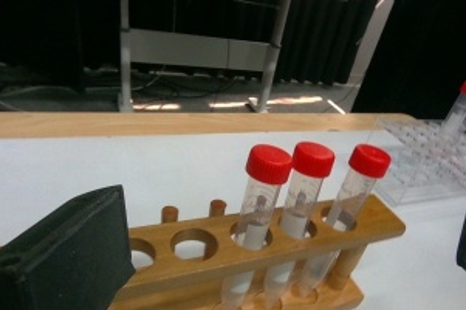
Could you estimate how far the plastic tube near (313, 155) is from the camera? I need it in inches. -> 6.4 in
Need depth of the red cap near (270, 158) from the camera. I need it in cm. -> 15.2 cm
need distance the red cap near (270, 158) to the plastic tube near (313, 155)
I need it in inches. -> 0.9 in
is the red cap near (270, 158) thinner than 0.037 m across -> yes
